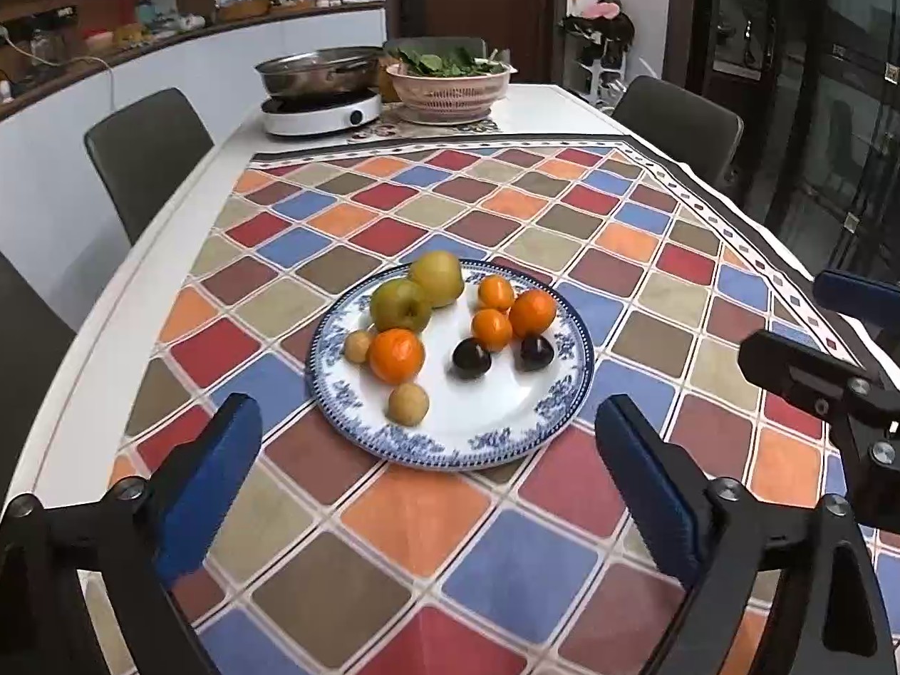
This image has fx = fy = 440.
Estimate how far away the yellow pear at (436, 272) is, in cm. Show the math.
Real size ≈ 4.6 cm
Edge pixels: (422, 255), (457, 297)
Size in the image = √((457 − 422)² + (297 − 255)²) = 55 px
Distance = focal length × real size / size in the image = 440 × 4.6 / 55 = 36.8 cm
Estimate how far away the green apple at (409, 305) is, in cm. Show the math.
Real size ≈ 4.8 cm
Edge pixels: (370, 303), (432, 307)
Size in the image = √((432 − 370)² + (307 − 303)²) = 62 px
Distance = focal length × real size / size in the image = 440 × 4.8 / 62 = 34.1 cm
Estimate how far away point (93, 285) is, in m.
0.948
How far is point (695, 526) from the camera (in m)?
0.061
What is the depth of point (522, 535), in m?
0.220
